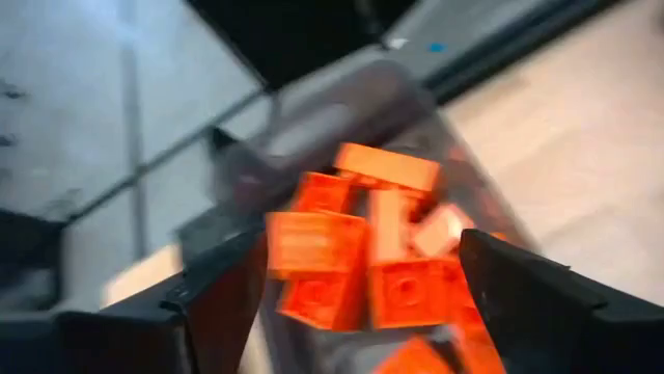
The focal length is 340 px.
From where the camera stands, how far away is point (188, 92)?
1.952m

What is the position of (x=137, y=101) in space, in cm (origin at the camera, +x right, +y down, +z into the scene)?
(-124.3, -56.1, 210.1)

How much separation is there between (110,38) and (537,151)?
3.238 metres

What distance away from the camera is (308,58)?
1.444 m

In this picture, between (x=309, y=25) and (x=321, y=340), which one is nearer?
(x=321, y=340)

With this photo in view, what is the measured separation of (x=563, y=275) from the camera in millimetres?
73

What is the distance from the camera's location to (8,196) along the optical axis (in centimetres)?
227.2

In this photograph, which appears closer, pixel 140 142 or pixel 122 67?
pixel 140 142

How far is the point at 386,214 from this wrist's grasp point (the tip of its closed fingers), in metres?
0.092

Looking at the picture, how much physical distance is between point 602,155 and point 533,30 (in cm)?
9.8

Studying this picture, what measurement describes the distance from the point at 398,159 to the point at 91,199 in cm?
222.1

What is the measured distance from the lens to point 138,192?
1784 mm

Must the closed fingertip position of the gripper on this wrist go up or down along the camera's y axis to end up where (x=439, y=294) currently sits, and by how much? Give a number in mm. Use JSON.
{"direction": "down", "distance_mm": 31}

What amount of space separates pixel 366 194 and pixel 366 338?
3.60 inches

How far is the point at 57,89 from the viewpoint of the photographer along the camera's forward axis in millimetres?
2599

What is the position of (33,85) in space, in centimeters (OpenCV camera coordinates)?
(-251.5, -87.4, 278.0)

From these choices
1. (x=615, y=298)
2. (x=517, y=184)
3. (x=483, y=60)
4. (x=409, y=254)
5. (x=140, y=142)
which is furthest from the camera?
(x=140, y=142)

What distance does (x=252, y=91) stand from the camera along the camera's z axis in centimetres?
172.8

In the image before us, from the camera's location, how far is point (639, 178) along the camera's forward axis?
0.189m

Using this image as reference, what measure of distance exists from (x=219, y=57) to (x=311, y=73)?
768mm

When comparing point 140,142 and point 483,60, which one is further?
point 140,142

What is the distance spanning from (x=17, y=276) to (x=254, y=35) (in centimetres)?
159.1

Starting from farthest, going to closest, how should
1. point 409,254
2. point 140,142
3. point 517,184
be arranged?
point 140,142, point 517,184, point 409,254

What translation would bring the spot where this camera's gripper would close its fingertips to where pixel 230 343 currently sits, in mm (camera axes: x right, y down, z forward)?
(-34, 16, -32)

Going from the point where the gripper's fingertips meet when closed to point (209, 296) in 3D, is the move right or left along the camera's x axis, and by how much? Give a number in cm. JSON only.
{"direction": "left", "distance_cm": 3.5}

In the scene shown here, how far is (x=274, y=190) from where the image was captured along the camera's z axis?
251 millimetres

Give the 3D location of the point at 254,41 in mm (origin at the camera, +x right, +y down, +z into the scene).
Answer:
(-320, -596, 1337)
